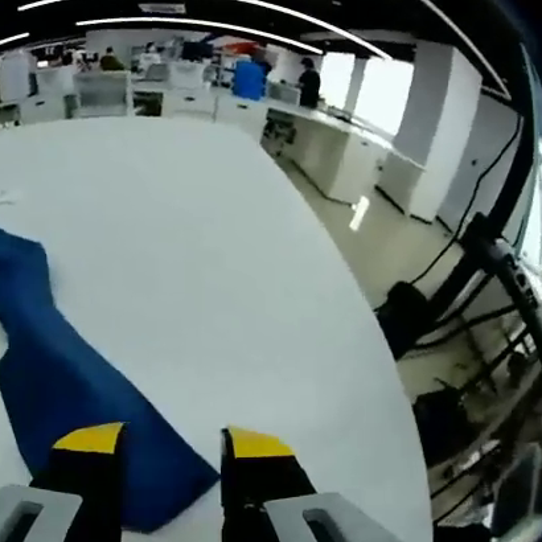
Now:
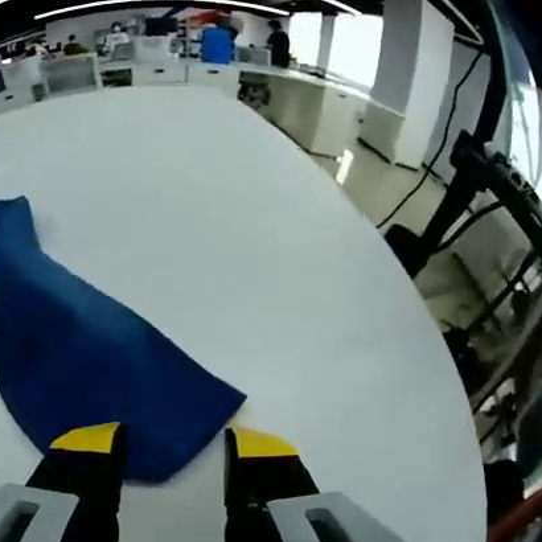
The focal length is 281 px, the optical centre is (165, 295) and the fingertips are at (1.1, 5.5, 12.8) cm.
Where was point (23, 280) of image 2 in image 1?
[38, 338]
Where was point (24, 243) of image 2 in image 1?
[39, 297]
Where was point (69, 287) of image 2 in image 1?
[80, 354]
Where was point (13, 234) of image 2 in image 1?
[29, 285]
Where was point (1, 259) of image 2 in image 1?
[17, 310]
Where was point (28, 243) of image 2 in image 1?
[43, 297]
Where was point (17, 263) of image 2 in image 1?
[33, 318]
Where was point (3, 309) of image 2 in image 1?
[17, 364]
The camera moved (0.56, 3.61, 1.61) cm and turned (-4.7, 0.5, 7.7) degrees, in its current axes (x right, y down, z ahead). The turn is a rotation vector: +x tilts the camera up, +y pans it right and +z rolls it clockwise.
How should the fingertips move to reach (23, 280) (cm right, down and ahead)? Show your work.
In image 1: (38, 338)
Lens distortion: too large to triangulate
Depth by eye ≈ 15.5 cm
Right of the camera ≈ -8.7 cm
Down from the camera ≈ -0.9 cm
From the fingertips = (right, down, depth) − fingertips = (-8.7, -0.9, 15.5) − (1.1, 5.5, 12.8) = (-9.8, -6.4, 2.7) cm
Between the fingers? no
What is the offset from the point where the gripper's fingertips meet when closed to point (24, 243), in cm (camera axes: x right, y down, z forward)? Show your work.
In image 1: (39, 297)
Lens distortion: too large to triangulate
Depth by eye ≈ 18.2 cm
Right of the camera ≈ -10.2 cm
Down from the camera ≈ -3.7 cm
From the fingertips = (right, down, depth) − fingertips = (-10.2, -3.7, 18.2) − (1.1, 5.5, 12.8) = (-11.3, -9.2, 5.4) cm
Between the fingers? no
